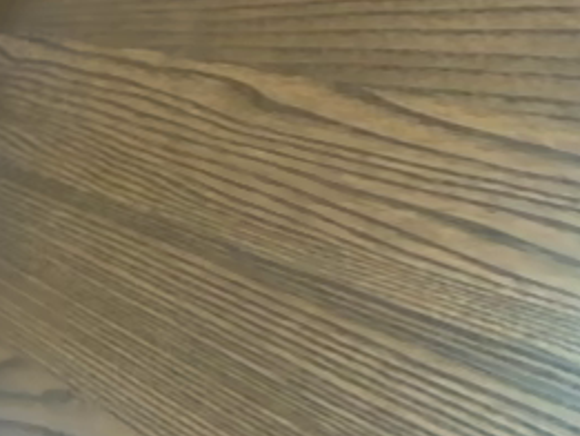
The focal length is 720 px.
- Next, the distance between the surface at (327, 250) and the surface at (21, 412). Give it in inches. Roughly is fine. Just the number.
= 8
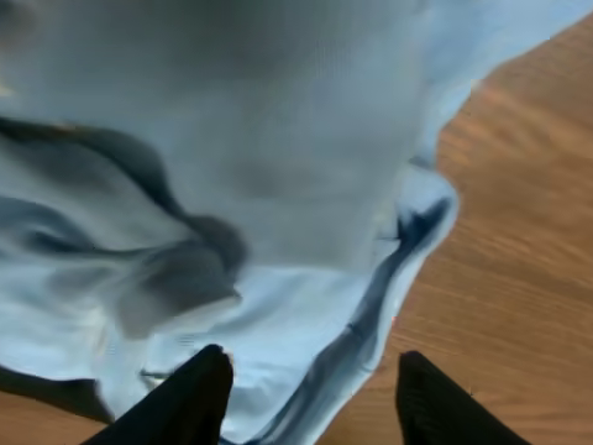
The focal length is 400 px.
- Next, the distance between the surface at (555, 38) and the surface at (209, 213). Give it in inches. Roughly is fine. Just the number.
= 6
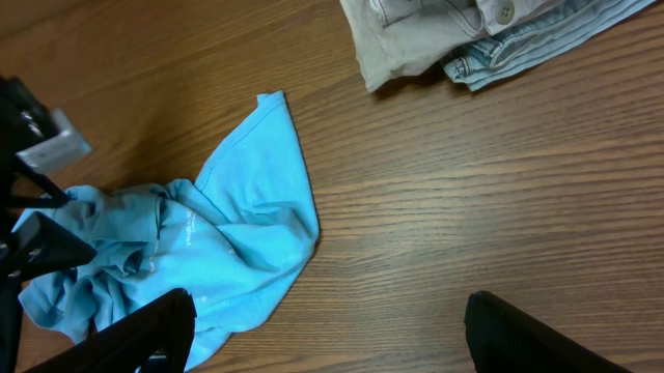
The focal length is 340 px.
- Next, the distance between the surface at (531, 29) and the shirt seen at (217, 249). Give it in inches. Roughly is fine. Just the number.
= 14
